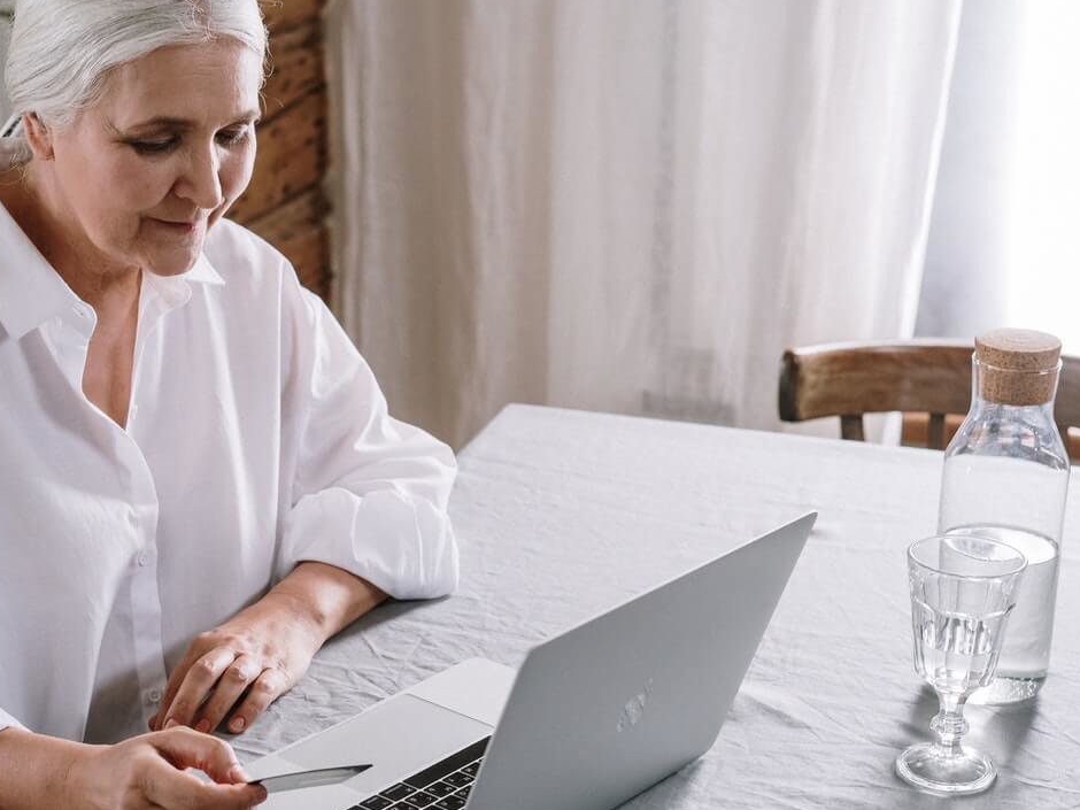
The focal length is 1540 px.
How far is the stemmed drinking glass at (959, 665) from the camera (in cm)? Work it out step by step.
Endpoints: (967, 535), (954, 795)
True size ≈ 18.4 cm
Size in the image = √((967 - 954)² + (795 - 535)²) = 260 px
Distance from the camera = focal length × true size / size in the image = 1540 × 18.4 / 260 = 109.0 cm
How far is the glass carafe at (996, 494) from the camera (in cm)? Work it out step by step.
Endpoints: (1020, 329), (982, 706)
True size ≈ 29.4 cm
Size in the image = √((1020 - 982)² + (706 - 329)²) = 379 px
Distance from the camera = focal length × true size / size in the image = 1540 × 29.4 / 379 = 119.5 cm
